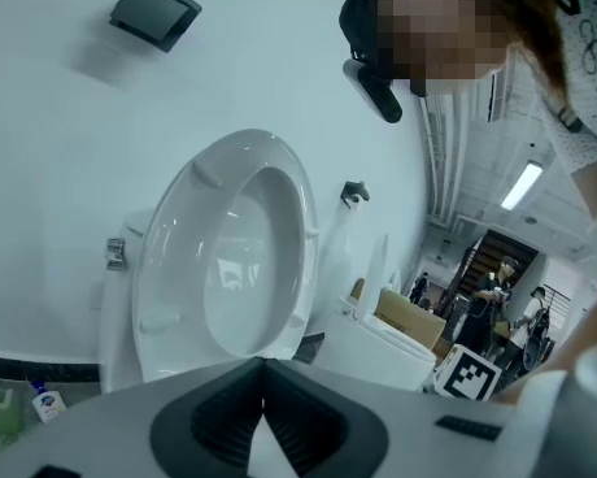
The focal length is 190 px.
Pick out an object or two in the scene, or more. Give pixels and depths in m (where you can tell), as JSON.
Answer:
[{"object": "small bottle", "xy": [43, 403]}, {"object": "raised seat", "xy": [232, 260], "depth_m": 0.315}]

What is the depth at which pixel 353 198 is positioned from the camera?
1079 mm

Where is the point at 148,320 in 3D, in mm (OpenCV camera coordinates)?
(-155, 83, 155)

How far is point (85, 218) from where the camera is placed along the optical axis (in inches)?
11.25

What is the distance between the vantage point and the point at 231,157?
25.1 centimetres

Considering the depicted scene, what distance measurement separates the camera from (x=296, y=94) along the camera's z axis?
0.664 metres

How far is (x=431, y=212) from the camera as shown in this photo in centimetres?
396.2

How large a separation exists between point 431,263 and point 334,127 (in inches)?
223.32

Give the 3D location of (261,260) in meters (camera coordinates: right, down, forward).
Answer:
(-0.071, 0.041, 0.371)

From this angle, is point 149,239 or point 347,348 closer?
point 149,239

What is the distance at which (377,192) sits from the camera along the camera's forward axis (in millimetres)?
1457

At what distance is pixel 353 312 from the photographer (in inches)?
41.35

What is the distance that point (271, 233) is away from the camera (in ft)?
1.266

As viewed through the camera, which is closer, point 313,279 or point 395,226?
point 313,279

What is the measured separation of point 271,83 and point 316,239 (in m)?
0.550

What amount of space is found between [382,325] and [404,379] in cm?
34.7

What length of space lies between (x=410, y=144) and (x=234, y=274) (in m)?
2.196

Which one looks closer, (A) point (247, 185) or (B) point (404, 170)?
(A) point (247, 185)
